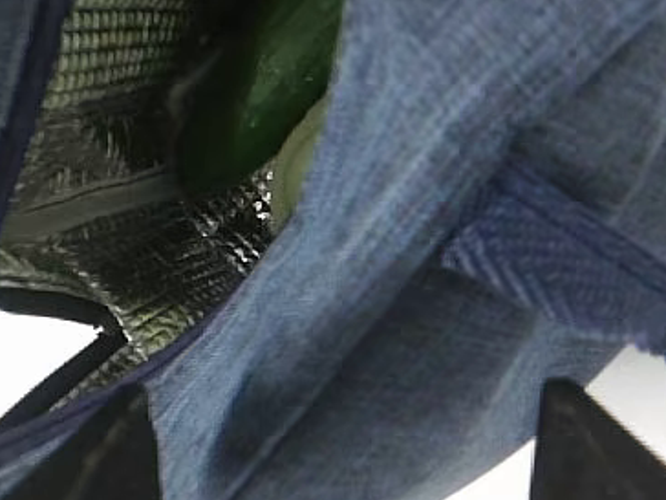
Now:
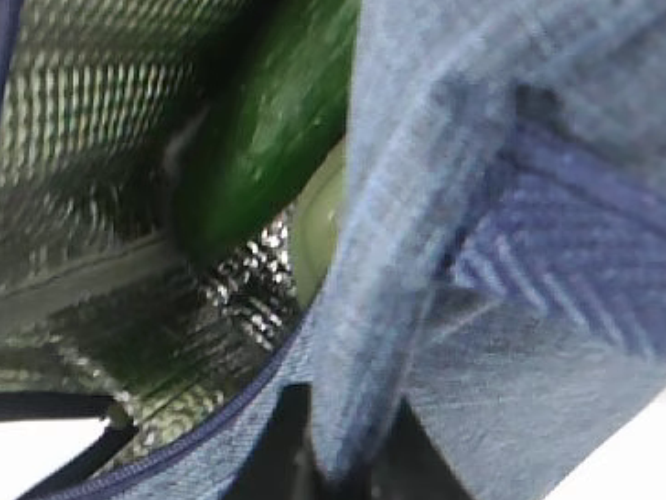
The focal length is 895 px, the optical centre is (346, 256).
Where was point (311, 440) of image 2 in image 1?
moved
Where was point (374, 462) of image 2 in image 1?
on the gripper
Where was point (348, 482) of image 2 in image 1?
on the gripper
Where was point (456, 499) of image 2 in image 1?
on the gripper
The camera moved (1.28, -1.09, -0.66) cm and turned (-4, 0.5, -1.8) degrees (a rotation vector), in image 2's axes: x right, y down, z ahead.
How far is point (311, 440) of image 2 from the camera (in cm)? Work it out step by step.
Match in image 1: it moved, so can't triangulate
Depth by eye ~ 9.9 cm
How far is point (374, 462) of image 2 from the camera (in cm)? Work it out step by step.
Match in image 1: it moves with the camera, so can't triangulate
Depth by eye ~ 9.5 cm
